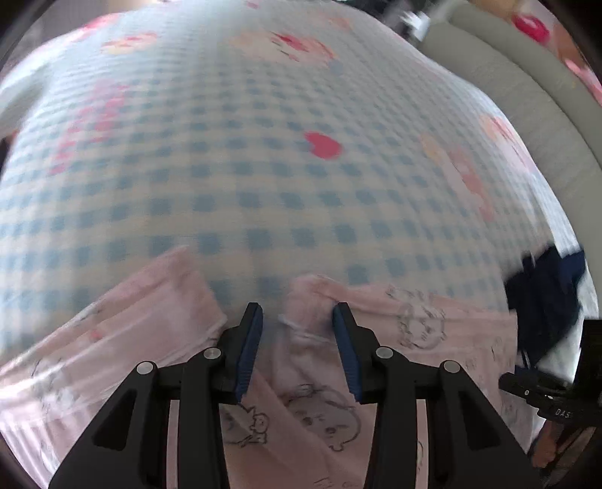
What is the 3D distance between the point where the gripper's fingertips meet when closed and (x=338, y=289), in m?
0.027

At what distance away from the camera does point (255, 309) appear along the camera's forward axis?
0.333 feet

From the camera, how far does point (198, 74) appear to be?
0.202 meters

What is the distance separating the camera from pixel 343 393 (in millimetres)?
108

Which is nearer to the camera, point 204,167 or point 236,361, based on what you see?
point 236,361

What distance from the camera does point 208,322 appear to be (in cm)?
10.3

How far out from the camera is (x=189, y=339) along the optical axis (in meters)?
0.097

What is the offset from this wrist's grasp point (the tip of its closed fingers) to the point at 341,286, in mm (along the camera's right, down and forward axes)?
(26, -13, 1)

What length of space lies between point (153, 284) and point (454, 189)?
302 millimetres

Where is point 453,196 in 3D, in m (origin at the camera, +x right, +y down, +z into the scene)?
(0.180, -0.060, 0.218)

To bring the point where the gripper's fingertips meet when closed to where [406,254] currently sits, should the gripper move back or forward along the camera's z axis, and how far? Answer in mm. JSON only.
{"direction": "forward", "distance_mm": 36}

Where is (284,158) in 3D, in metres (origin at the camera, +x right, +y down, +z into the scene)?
(-0.010, -0.071, 0.174)

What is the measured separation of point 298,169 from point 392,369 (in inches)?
6.00

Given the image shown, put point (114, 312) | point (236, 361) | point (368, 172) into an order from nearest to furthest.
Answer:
1. point (236, 361)
2. point (114, 312)
3. point (368, 172)

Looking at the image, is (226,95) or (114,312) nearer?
(114,312)

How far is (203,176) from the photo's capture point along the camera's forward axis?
0.150m

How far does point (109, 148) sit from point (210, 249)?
0.141 m

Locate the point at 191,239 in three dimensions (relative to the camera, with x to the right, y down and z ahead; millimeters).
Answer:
(-64, -5, 130)

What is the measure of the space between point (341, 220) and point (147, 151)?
163 millimetres

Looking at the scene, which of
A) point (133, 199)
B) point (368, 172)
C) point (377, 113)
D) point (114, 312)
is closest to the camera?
point (114, 312)

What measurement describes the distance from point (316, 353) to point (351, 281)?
0.173ft

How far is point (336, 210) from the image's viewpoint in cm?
16.6

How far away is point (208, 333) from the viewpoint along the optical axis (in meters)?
0.100

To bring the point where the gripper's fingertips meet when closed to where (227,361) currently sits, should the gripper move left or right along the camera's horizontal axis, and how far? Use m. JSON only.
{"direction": "left", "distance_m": 0.023}

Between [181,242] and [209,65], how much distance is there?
0.250m

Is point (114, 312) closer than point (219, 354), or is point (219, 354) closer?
point (219, 354)

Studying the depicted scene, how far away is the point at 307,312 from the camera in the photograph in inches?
4.79
